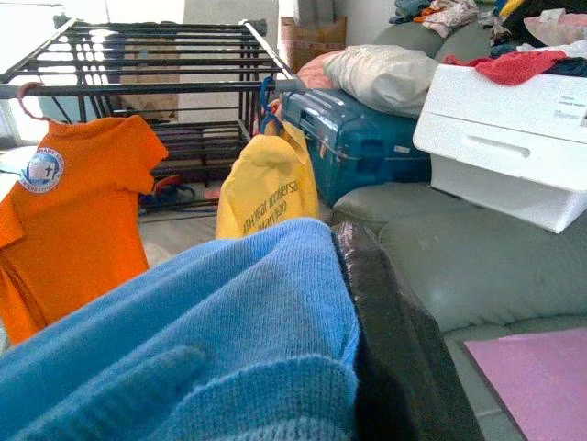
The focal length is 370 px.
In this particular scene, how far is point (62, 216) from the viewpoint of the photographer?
2.184 feet

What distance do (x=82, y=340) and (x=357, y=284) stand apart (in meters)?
0.06

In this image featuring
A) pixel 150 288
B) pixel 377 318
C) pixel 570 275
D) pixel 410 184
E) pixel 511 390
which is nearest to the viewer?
pixel 377 318

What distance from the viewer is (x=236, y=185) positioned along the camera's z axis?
2.029 ft

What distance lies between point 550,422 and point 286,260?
65.8cm

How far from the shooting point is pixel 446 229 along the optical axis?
728 mm

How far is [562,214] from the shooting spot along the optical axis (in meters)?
0.71

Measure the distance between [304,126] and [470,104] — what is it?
0.54m

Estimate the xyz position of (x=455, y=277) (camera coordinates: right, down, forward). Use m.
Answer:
(0.288, 0.108, 0.657)

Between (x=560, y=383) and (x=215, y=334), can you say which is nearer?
(x=215, y=334)

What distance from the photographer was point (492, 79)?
2.429 ft

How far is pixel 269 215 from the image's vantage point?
2.372 feet

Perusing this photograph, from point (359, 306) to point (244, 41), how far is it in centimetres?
129.3

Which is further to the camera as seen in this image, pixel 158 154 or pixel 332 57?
pixel 332 57

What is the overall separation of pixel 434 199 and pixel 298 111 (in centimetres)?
56.6

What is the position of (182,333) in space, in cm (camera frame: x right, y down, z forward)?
(-2.1, 2.2, 7.0)

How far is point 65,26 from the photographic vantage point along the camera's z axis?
0.98 metres

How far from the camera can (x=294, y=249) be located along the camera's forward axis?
79 millimetres

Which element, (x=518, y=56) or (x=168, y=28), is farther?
(x=168, y=28)

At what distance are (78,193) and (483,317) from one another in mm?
773

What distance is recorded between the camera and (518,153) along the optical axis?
0.70 metres

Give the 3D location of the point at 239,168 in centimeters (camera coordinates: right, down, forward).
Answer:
(-9.1, -8.2, 63.5)

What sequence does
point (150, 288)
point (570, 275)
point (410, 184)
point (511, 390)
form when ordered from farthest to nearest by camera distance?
point (410, 184) > point (570, 275) > point (511, 390) > point (150, 288)
